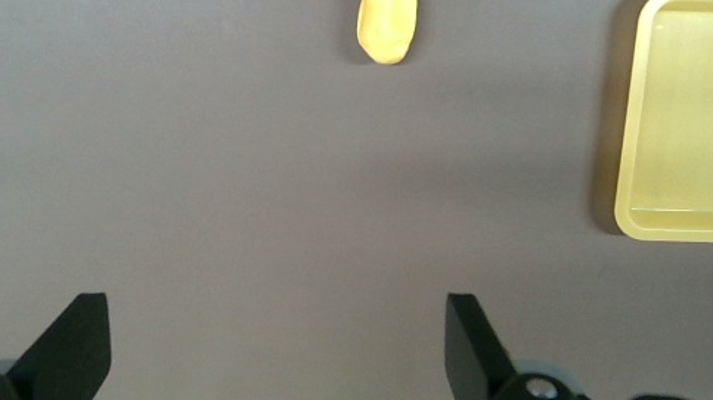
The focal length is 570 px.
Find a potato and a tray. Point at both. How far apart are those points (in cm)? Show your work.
Potato: pixel (387, 18), depth ≈ 53.9 cm
Tray: pixel (629, 117), depth ≈ 58.1 cm
Offset across the image ≈ 27.0 cm
Depth offset = 58.1 - 53.9 = 4.2 cm
Distance = √(offset across the image² + depth offset²) = √(27.0² + 4.2²) = 27.3 cm
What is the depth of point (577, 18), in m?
0.582
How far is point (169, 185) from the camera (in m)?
0.630
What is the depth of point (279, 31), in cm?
59.7
